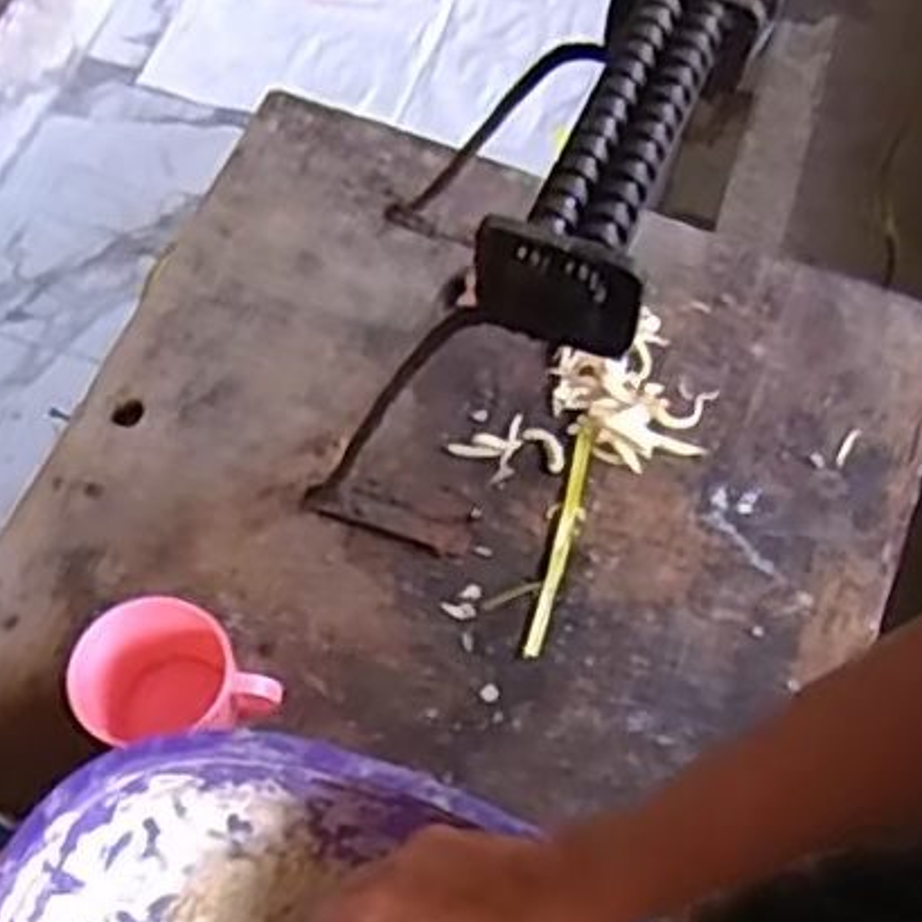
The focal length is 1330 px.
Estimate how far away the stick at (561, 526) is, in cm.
74.3
